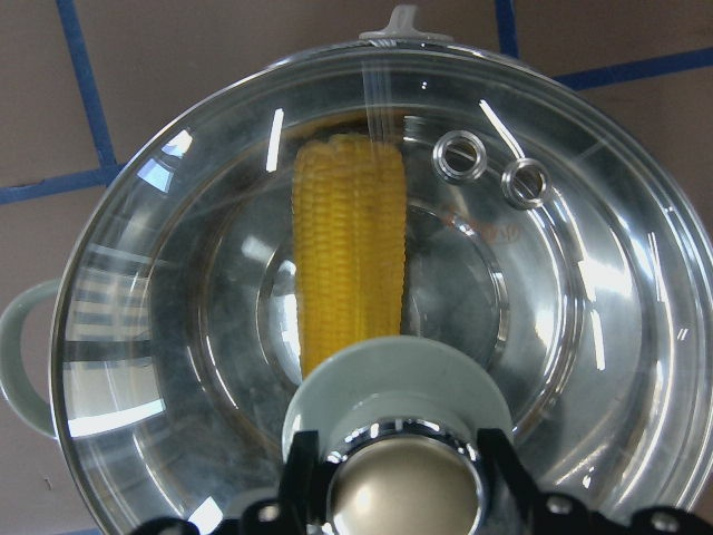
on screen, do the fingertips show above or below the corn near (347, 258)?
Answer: Below.
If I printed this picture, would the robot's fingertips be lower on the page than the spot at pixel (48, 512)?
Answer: No.
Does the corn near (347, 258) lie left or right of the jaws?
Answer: Left.
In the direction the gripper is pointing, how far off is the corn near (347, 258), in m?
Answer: 0.064 metres.
